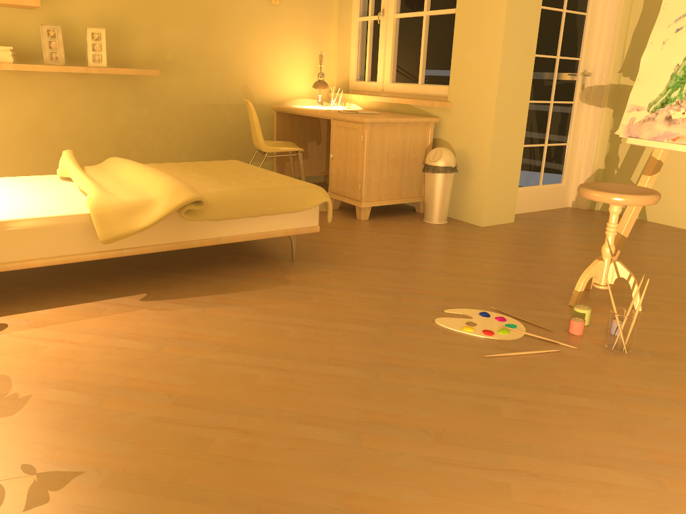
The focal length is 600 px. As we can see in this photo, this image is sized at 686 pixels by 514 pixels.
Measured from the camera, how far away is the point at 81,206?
266 cm

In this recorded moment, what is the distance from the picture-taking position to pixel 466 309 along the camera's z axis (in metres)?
2.69

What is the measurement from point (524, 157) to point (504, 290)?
2.01 m

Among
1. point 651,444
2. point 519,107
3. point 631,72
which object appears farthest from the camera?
point 631,72

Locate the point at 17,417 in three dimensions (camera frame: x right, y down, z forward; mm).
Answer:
(-942, 466, 1731)

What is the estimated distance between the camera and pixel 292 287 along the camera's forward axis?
9.47 ft

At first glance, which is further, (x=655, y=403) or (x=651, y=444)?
(x=655, y=403)

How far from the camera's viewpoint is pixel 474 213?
170 inches

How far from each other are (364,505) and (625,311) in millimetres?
1464

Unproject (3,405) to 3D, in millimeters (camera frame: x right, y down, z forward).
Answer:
(-1014, 445, 1789)

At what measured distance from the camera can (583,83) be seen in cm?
477

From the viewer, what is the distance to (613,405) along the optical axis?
1939mm

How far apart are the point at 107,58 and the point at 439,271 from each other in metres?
2.83

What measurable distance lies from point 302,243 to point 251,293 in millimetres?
903

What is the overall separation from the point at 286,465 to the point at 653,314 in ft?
6.49

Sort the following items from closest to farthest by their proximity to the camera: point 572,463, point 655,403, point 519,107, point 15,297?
point 572,463, point 655,403, point 15,297, point 519,107

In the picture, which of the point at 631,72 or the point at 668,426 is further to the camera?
the point at 631,72

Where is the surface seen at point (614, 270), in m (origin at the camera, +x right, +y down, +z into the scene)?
(1.27, 0.06, 2.80)

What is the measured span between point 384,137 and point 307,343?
2329mm

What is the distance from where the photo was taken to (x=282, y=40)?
17.0 feet

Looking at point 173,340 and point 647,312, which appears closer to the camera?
point 173,340

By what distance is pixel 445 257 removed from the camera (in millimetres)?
3492

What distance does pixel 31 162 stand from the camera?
433cm
